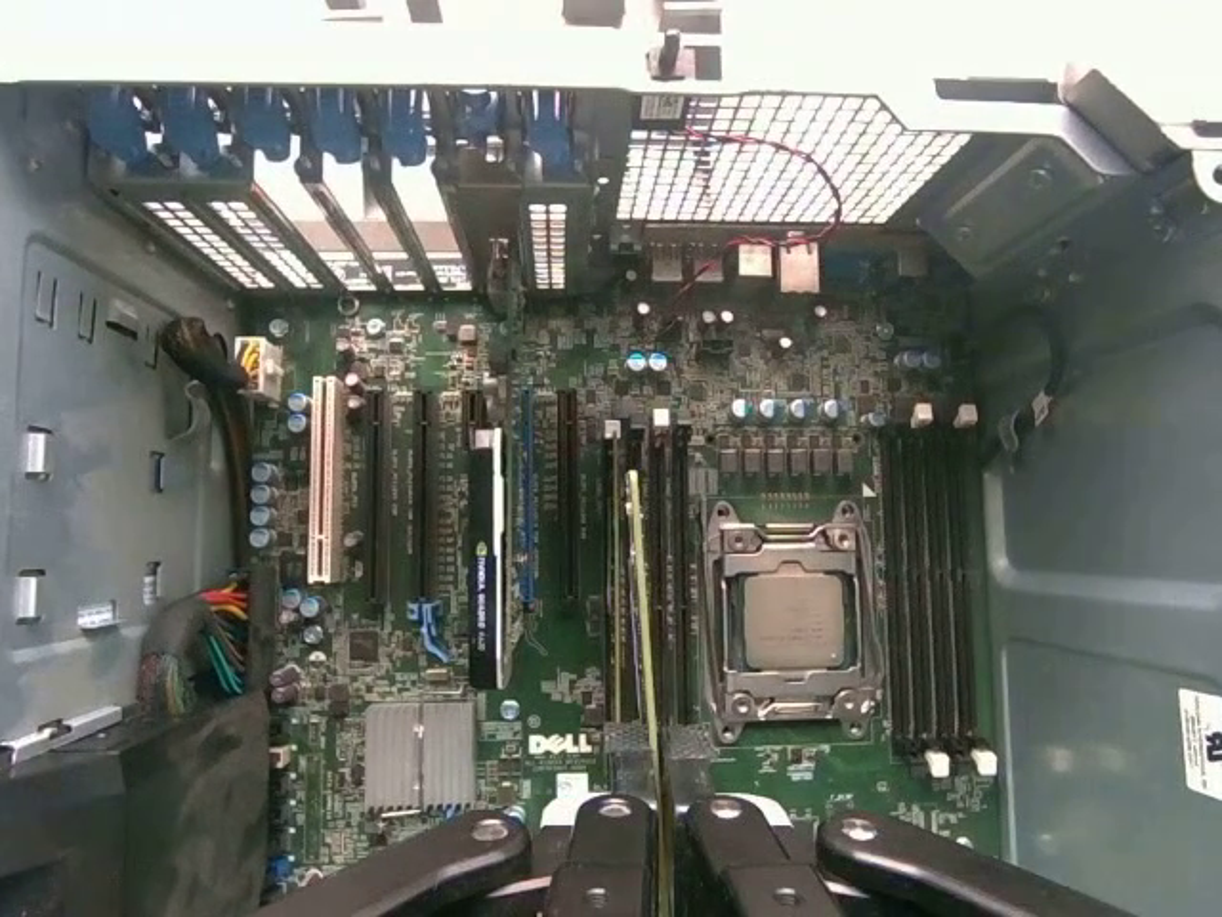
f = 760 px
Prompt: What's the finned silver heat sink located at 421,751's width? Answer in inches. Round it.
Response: 2

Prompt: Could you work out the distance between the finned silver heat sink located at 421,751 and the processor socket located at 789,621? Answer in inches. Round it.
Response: 6

